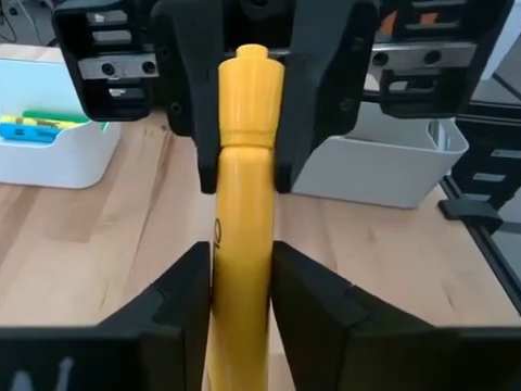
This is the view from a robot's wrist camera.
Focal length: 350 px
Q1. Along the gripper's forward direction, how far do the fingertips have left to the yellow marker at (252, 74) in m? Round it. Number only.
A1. 0.01

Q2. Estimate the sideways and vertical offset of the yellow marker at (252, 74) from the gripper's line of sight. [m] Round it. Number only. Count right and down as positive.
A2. [0.00, -0.05]

